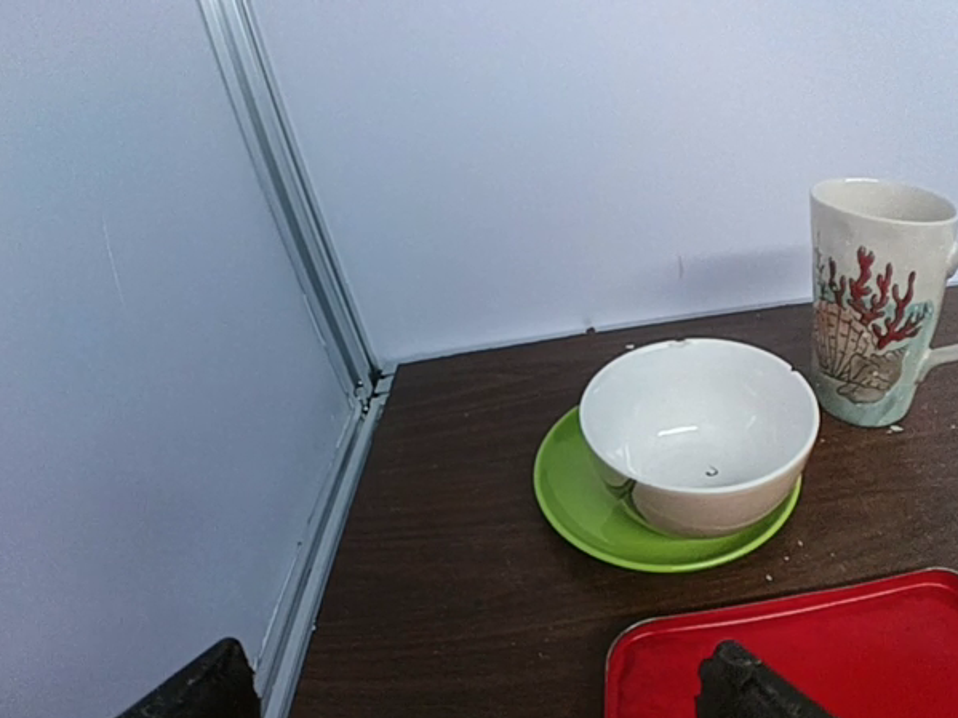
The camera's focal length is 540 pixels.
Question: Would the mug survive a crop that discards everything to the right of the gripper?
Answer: No.

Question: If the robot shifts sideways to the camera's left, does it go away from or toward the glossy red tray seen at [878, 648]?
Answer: Away from.

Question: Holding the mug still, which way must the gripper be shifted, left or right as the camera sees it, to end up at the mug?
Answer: Right.

